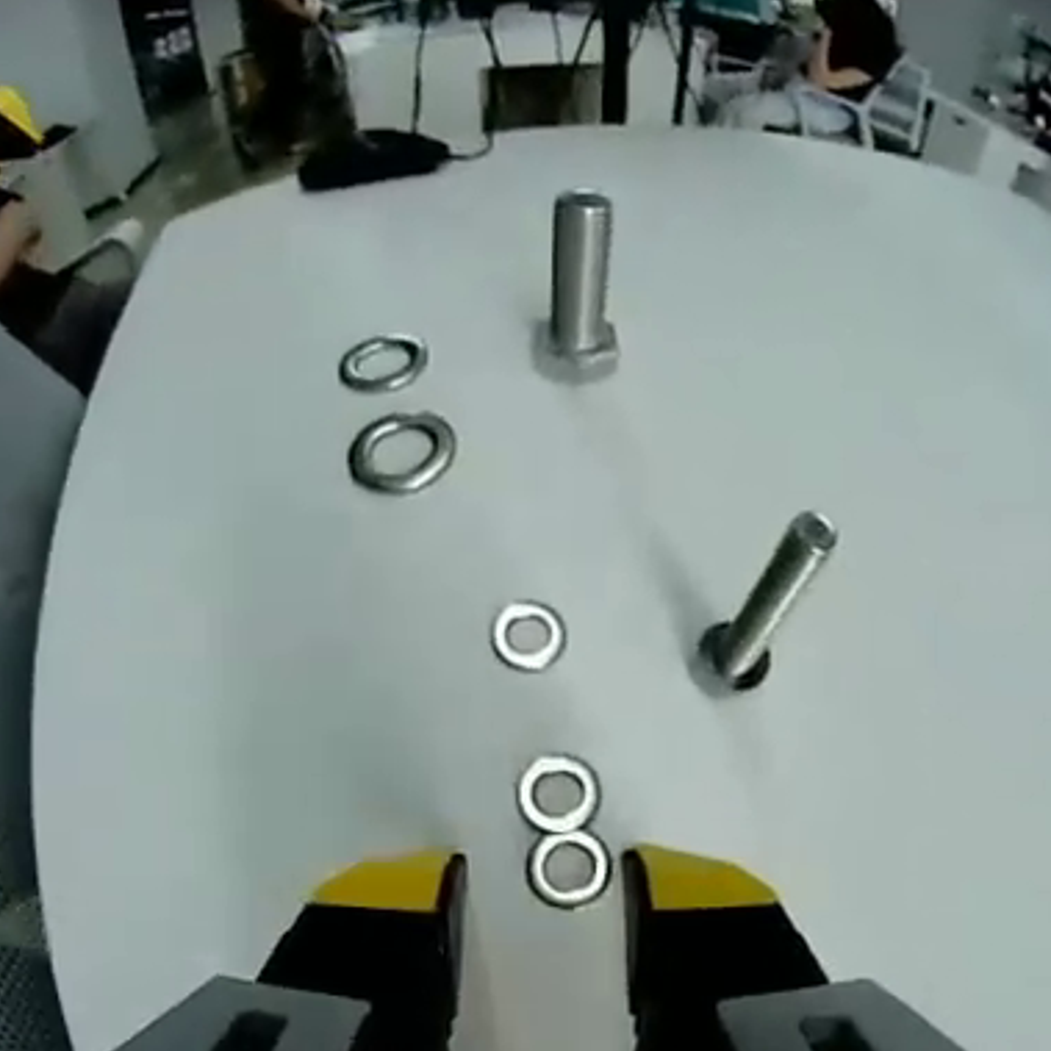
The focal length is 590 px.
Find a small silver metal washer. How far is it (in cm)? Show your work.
Pixel: (525, 611)
Endpoints: (494, 625), (562, 647)
Apparent span = √((562 − 494)² + (647 − 625)²) = 71 px
Physical span ≈ 1.9 cm
Distance = focal length × physical span / apparent span = 590 × 1.9 / 71 = 15.8 cm
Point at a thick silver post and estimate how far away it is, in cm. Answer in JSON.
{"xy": [736, 650], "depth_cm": 13.0}
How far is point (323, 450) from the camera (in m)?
0.191
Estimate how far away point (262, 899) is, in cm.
11.8
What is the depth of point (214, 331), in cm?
24.3
